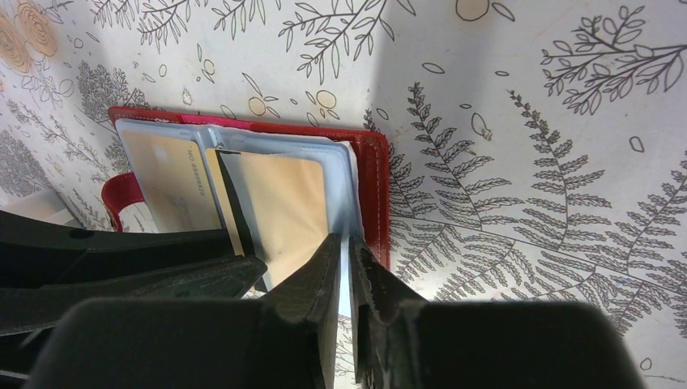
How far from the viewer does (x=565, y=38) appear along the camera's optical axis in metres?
0.09

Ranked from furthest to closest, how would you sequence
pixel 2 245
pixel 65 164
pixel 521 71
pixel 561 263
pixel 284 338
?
pixel 65 164 > pixel 2 245 > pixel 561 263 > pixel 521 71 > pixel 284 338

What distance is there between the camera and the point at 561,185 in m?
0.10

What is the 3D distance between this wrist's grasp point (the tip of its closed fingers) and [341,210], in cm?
1.7

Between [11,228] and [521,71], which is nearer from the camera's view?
[521,71]

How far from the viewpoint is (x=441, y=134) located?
114 mm

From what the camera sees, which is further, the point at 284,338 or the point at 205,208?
the point at 205,208

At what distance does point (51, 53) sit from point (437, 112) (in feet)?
0.70

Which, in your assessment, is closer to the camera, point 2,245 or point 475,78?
point 475,78

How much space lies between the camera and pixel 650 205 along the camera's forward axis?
0.317 ft

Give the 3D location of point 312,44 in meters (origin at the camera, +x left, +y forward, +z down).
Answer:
(0.012, 0.119, -0.053)

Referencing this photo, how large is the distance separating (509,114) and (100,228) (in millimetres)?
315

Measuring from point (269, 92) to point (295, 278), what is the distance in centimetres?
7.8

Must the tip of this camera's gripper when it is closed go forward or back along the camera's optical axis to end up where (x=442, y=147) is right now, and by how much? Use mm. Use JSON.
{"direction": "back", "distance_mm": 33}

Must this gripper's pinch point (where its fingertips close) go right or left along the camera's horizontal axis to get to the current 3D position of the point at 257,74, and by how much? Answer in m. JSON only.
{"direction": "left", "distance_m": 0.034}

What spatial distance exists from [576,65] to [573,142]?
0.069ft

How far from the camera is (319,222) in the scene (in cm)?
14.8

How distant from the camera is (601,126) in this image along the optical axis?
0.09m

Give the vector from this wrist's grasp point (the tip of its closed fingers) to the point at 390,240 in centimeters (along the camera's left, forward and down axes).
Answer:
(-1.9, -0.2, -0.1)

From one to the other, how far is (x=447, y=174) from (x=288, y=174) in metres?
0.06

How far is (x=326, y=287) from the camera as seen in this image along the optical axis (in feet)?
0.31

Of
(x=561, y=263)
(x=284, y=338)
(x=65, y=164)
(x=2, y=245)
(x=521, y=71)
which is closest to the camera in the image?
(x=284, y=338)

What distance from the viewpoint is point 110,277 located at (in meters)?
0.16

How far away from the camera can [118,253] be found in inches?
6.32

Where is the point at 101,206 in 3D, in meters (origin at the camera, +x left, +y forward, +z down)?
(0.186, 0.264, 0.006)

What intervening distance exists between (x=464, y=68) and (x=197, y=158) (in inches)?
4.78

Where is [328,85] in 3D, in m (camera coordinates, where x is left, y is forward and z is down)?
(0.006, 0.124, -0.040)
